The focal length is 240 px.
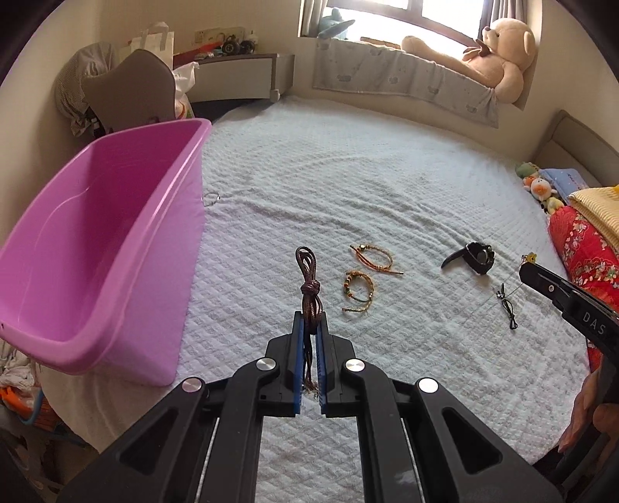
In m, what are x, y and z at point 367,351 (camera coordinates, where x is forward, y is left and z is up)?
(0.282, -0.074, -0.119)

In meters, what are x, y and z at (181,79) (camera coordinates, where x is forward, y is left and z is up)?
(0.558, 0.450, 0.630)

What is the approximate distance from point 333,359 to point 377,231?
0.379 meters

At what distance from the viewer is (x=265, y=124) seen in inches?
29.37

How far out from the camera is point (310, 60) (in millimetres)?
947

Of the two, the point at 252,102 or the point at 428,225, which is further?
the point at 252,102

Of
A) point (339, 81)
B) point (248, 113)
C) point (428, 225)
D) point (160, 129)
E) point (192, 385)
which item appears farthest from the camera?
point (339, 81)

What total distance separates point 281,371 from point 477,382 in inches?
13.36

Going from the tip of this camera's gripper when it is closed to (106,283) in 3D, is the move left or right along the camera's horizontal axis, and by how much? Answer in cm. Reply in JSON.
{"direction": "left", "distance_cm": 12.2}

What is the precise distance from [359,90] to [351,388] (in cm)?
140.1

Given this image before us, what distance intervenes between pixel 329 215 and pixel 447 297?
25.9 cm

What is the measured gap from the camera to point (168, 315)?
216 millimetres

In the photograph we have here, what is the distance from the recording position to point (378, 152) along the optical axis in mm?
678

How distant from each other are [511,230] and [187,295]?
825mm

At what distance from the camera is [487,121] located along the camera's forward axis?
98.1cm

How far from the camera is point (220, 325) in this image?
0.284m

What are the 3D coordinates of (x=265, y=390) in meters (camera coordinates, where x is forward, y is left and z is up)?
(0.069, 0.015, -0.043)

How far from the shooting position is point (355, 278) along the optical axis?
35.8 centimetres

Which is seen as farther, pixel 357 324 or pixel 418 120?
pixel 418 120

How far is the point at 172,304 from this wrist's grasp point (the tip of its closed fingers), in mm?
181

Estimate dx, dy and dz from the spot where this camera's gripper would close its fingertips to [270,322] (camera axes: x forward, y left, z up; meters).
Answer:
(0.163, 0.050, -0.046)

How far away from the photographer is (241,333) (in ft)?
0.925

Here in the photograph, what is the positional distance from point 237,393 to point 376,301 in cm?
29.7

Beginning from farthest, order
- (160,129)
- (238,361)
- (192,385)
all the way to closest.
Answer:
(160,129) → (238,361) → (192,385)

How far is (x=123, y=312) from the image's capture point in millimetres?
106

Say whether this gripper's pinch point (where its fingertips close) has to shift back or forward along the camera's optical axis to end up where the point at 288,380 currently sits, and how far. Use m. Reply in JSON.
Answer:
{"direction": "back", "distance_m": 0.057}

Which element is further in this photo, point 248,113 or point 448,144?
point 448,144
